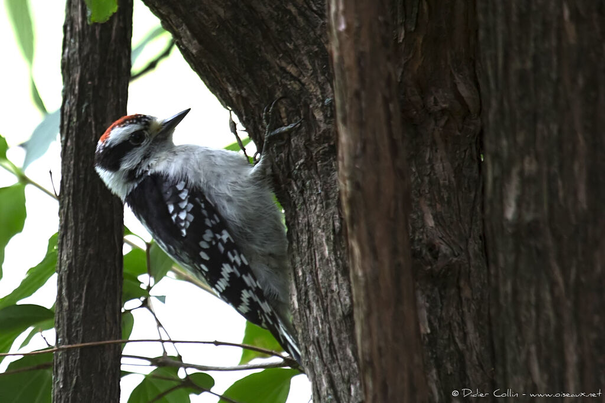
(1) How far do you reckon the thin twig at (205, 367) is from the woodpecker at (205, 215)?
A: 8.2cm
B: 3.9cm
Solution: A
(2) How far do you reckon the green leaf at (42, 137) is from the spot at pixel (270, 37)?
A: 5.1cm
B: 8.7cm
C: 2.9cm
D: 15.1cm
Solution: D
(3) How far do you reckon the spot at pixel (225, 216) is from the spot at pixel (517, 120)?
A: 4.6cm
B: 2.1cm
C: 10.0cm
D: 21.7cm
Solution: D
(4) Estimate the distance between the camera and the woodpecker.
A: 47.3cm
B: 31.0cm
Solution: A
(5) Say the depth of the thin twig at (205, 367).
A: 42.8cm
B: 23.8cm
Solution: A
(6) Does the green leaf at (42, 137) or the spot at pixel (270, 37) sit farther from the camera?
A: the green leaf at (42, 137)
B: the spot at pixel (270, 37)
Solution: A
(7) From where this photo was taken, how far away is the spot at pixel (526, 23)?
A: 14.3cm
B: 20.3cm
C: 28.8cm
Solution: C
(8) distance from camera to the spot at pixel (517, 120)?
A: 16.9cm
B: 86.4cm
C: 29.1cm
D: 50.2cm
Solution: C
